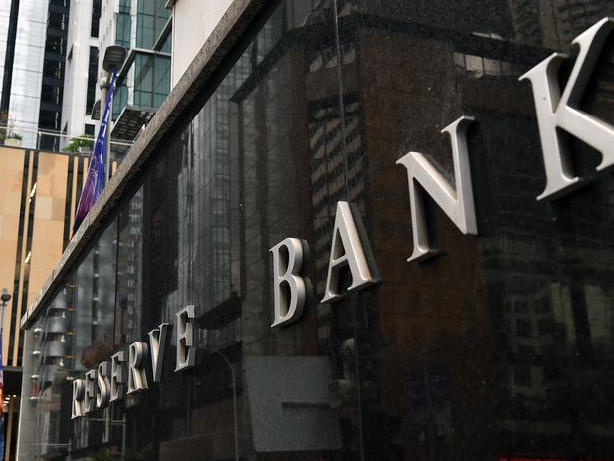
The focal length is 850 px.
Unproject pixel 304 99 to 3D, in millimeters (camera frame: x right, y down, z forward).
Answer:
(-20, -880, 5668)

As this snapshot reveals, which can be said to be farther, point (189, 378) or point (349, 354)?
point (189, 378)

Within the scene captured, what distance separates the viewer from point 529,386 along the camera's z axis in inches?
134

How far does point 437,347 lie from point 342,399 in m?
0.98

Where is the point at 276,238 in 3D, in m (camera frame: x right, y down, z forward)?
(-0.21, 0.06, 5.85)

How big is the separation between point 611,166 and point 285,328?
9.53ft

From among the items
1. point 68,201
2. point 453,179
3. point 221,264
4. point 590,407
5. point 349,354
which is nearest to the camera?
point 590,407

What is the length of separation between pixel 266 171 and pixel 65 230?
152 feet

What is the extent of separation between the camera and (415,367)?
163 inches

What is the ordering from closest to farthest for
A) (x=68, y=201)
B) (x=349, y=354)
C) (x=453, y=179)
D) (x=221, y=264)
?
(x=453, y=179) < (x=349, y=354) < (x=221, y=264) < (x=68, y=201)

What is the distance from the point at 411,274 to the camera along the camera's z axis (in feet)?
13.9

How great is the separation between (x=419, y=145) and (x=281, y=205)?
5.74ft

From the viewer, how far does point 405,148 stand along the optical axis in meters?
4.39

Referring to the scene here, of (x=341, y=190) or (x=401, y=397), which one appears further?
(x=341, y=190)

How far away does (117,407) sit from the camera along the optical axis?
29.3 ft

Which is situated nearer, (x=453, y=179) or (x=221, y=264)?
(x=453, y=179)

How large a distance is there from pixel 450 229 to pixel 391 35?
1282 mm

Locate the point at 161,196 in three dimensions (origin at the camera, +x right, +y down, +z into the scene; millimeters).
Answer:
(-1490, -347, 8676)

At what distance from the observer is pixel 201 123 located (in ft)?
25.5

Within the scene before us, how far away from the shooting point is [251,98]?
6.69 m

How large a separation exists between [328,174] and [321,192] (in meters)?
0.15

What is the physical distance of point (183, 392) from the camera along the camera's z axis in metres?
7.25

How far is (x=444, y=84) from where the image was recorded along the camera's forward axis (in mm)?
4155
